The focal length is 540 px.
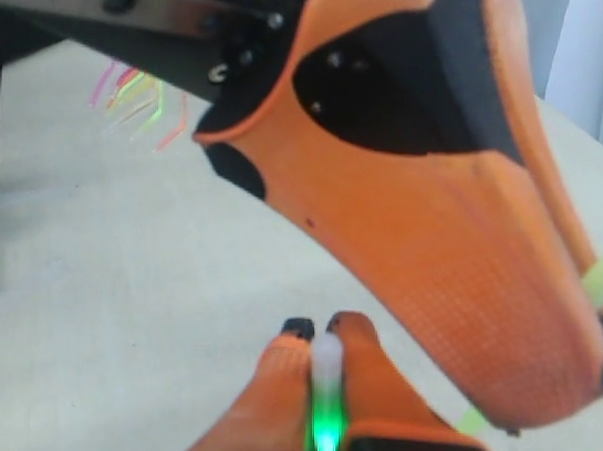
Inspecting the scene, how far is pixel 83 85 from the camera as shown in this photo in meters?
0.63

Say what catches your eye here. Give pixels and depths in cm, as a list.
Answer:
- stick (326,373): 9.5 cm

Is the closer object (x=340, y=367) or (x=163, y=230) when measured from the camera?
(x=340, y=367)

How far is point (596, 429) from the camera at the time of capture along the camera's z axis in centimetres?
34.3

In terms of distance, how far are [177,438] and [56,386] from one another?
87 millimetres

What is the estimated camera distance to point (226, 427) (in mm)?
77

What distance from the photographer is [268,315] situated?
1.331 ft

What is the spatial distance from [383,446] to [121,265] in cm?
38.8

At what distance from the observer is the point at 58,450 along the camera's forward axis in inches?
12.85

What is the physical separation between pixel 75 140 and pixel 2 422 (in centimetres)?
29.6

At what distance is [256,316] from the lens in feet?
1.33

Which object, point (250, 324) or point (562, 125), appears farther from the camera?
point (562, 125)

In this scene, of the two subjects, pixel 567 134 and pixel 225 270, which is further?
pixel 567 134

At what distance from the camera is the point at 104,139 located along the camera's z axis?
0.56m

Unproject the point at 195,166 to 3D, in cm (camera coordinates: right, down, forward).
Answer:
(-10.3, -5.8, 53.4)

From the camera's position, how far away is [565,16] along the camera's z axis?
0.66 m

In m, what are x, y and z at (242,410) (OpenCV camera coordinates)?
(-0.009, 0.027, 0.081)

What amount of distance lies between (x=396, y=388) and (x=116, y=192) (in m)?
0.45
